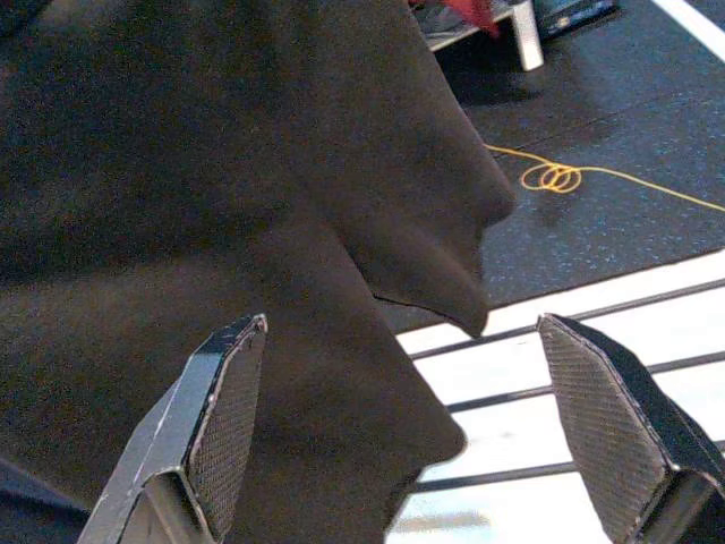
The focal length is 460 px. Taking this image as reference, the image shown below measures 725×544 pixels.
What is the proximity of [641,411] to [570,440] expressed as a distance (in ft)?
0.10

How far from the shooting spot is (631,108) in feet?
3.32

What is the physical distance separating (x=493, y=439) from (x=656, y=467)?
0.72m

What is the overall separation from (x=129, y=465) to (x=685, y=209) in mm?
973

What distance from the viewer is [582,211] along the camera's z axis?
90.4 centimetres

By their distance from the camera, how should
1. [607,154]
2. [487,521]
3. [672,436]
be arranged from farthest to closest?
[607,154]
[487,521]
[672,436]

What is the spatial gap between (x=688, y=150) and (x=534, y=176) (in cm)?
28.4

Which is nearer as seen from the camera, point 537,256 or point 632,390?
point 632,390

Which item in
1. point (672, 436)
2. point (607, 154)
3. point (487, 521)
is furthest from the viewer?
point (607, 154)

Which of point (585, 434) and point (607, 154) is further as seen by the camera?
point (607, 154)

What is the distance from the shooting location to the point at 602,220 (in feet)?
2.87

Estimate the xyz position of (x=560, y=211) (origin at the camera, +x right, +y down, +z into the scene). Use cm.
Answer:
(40.2, -10.3, 92.8)

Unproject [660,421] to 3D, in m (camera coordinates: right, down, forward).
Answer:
(0.047, 0.025, 0.072)

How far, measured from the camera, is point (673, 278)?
2.544 ft

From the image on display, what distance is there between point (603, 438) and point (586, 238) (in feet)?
2.85

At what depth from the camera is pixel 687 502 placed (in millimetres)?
67

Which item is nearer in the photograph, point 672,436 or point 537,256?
point 672,436

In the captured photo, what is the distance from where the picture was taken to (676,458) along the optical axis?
66 millimetres

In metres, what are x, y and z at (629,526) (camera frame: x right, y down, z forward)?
(0.044, 0.044, 0.075)

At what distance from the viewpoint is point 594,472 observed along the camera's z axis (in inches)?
3.43

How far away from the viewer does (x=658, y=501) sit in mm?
69

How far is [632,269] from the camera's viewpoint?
79.3 cm

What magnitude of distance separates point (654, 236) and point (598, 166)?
211 millimetres
